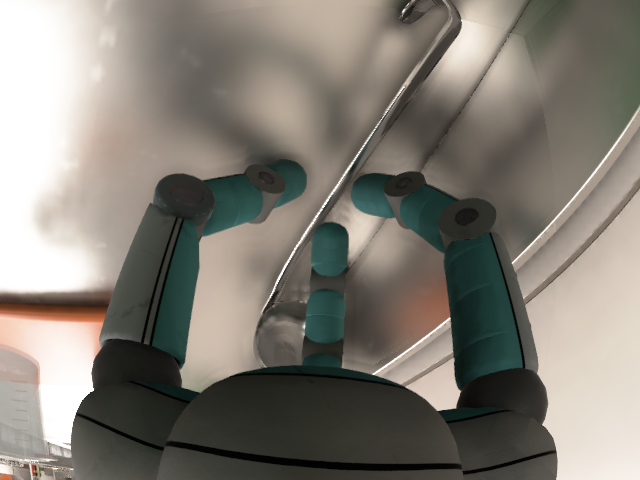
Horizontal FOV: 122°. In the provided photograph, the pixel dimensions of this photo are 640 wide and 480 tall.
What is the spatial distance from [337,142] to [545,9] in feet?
0.519

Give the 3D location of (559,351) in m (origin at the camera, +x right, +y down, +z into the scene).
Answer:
(0.140, 0.065, 0.128)

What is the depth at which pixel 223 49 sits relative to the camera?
102 millimetres

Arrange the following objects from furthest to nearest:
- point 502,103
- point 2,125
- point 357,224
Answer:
1. point 357,224
2. point 502,103
3. point 2,125

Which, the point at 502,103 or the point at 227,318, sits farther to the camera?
the point at 227,318

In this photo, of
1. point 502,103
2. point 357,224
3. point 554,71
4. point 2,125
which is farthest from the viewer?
point 357,224

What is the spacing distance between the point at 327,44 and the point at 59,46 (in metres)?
0.117

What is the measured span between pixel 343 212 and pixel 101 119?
16.1 centimetres

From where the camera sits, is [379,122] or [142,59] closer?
[142,59]

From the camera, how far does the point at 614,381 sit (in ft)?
0.308

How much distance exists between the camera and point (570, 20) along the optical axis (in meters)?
0.092

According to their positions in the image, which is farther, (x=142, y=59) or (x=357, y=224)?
(x=357, y=224)

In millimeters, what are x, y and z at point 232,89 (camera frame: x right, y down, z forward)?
(-39, -67, 118)

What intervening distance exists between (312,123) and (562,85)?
0.140 m

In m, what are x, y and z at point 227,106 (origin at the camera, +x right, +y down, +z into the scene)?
(-0.042, -0.061, 0.123)

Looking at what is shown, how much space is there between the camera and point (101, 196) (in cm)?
12.9

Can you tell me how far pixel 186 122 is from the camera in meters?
0.121

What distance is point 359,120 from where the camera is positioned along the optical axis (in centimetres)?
15.4

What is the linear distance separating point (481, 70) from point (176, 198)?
0.184 m

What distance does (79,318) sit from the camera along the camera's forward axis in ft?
0.559

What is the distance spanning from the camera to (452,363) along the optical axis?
0.196m

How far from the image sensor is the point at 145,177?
13.3 cm

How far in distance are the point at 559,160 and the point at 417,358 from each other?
181 mm
